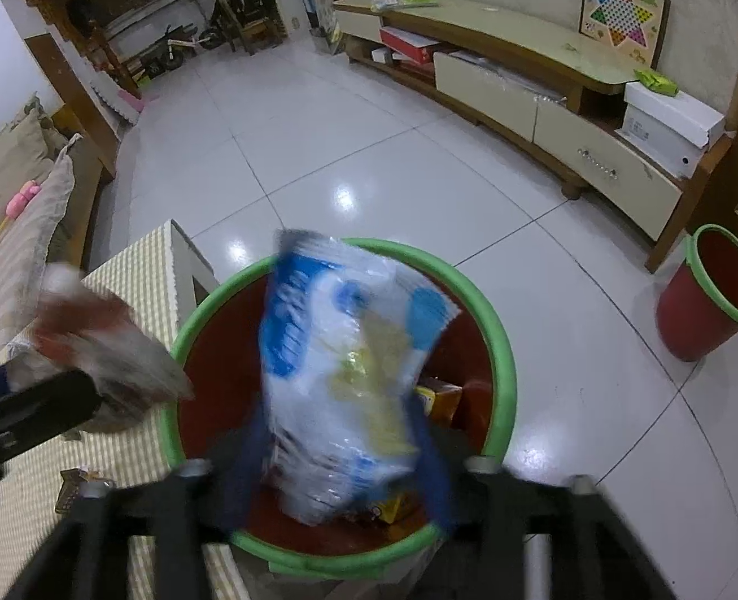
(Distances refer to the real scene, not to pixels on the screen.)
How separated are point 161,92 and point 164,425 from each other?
354.7 centimetres

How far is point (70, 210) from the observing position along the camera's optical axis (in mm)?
963

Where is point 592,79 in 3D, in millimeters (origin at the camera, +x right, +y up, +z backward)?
(532, 511, -561)

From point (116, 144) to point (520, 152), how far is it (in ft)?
8.037

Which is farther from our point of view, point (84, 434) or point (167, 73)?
point (167, 73)

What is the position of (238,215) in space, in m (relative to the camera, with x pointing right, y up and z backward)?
(-0.425, 0.283, -1.068)

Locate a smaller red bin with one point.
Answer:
(708, 308)

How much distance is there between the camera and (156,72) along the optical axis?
2.964 meters

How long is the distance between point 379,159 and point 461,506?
3.760ft

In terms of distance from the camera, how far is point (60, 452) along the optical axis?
23.2 cm

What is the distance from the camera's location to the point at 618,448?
52.9 cm

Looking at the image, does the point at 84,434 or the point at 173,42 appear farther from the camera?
the point at 173,42

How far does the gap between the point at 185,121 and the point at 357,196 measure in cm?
152.2

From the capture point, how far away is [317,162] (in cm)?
114.3

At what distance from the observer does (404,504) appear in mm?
267

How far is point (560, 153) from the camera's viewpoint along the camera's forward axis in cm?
82.9

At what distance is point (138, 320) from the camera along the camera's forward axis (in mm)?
309

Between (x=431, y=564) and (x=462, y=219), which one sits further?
(x=462, y=219)

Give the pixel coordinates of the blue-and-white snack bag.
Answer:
(347, 365)
